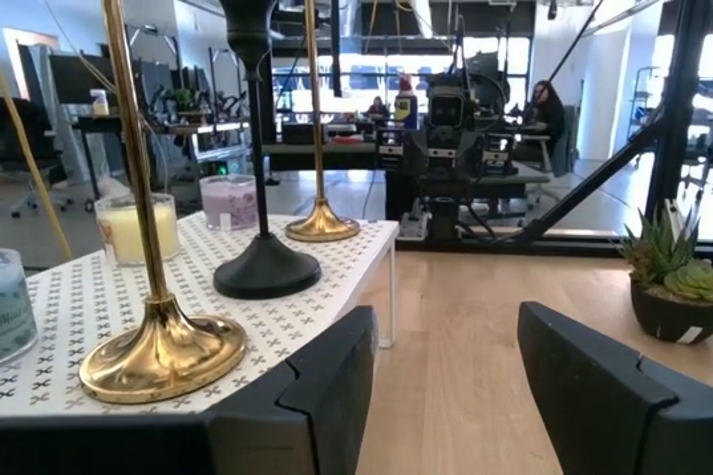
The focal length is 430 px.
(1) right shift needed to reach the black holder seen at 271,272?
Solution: no
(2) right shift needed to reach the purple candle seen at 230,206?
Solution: no
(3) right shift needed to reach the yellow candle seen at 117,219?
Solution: no
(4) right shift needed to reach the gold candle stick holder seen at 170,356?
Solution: no
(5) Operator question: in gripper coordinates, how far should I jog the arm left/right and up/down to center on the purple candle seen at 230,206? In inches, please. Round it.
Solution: left by 7, down by 2
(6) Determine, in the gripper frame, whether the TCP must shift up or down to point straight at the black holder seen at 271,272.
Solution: down
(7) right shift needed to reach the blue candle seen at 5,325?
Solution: no
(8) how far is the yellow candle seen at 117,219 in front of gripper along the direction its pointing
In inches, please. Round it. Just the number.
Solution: 7
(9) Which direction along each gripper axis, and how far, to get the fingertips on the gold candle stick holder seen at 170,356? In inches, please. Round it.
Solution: left by 4, down by 2, forward by 2
